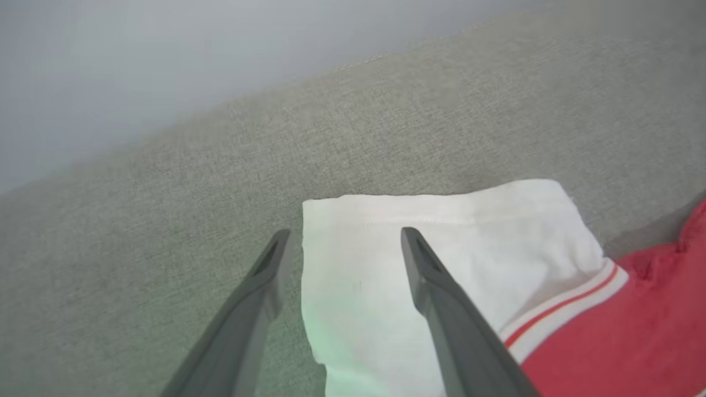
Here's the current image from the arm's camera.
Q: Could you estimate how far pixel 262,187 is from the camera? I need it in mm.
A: about 153 millimeters
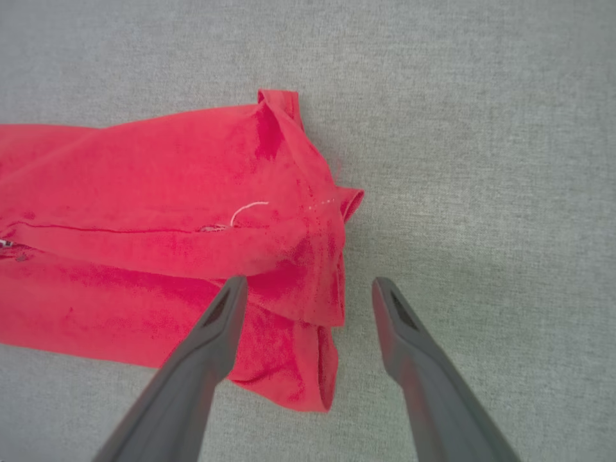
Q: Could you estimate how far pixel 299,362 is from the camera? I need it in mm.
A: about 151 millimeters
